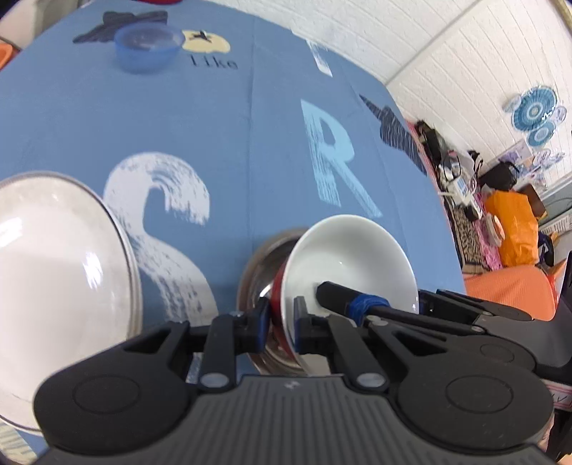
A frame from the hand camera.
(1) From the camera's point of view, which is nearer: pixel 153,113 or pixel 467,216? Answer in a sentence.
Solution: Pixel 153,113 is in front.
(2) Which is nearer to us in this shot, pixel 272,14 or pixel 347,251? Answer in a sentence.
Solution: Pixel 347,251 is the nearer one.
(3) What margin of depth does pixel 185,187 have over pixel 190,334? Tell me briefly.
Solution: Roughly 14.5 cm.
